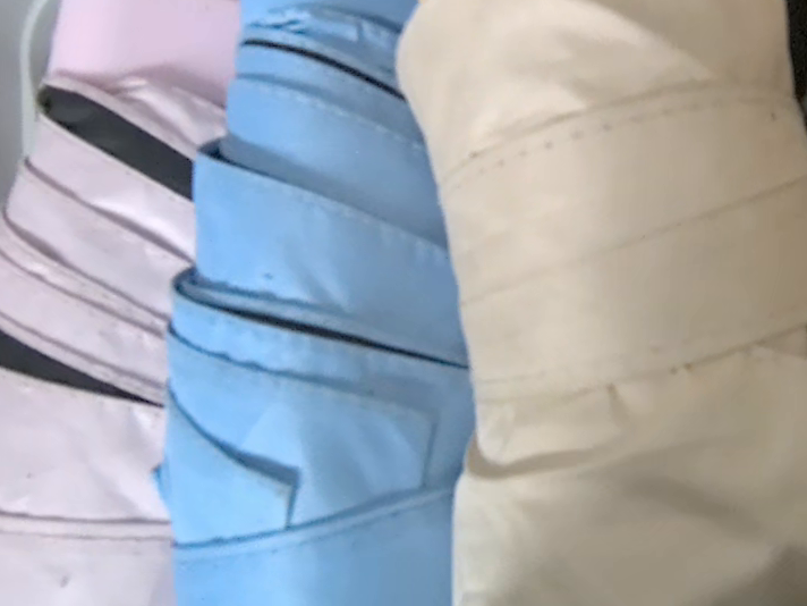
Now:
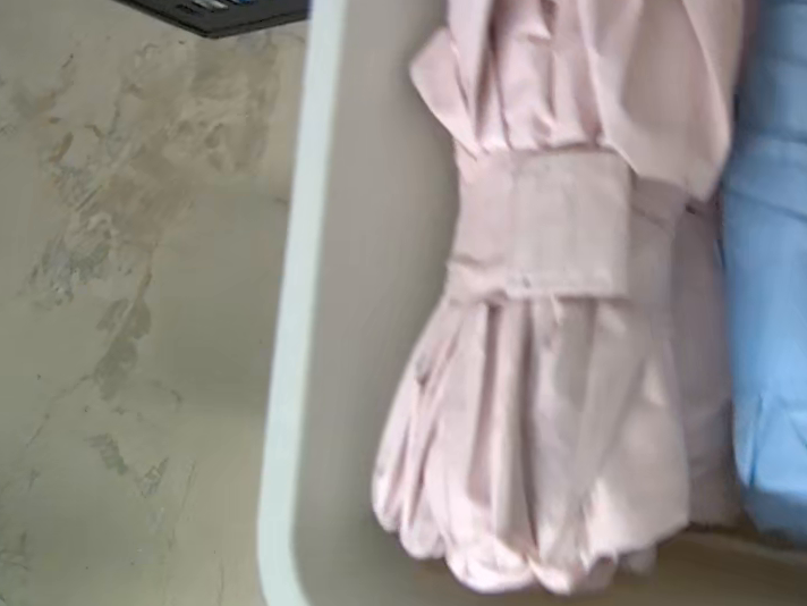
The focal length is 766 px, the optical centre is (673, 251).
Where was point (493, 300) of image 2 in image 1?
out of view
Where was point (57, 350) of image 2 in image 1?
out of view
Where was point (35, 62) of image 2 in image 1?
out of view
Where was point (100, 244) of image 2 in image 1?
out of view
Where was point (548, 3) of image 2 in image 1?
out of view
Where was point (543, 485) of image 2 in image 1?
out of view
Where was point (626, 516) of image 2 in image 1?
out of view
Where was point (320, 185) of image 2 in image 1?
out of view
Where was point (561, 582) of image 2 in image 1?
out of view
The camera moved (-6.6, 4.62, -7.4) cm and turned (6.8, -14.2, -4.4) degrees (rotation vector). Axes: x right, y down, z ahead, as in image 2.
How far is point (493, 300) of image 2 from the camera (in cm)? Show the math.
In image 1: out of view, so can't triangulate
Depth ≈ 17.9 cm
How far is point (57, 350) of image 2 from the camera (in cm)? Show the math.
In image 1: out of view, so can't triangulate
Depth ≈ 46.4 cm
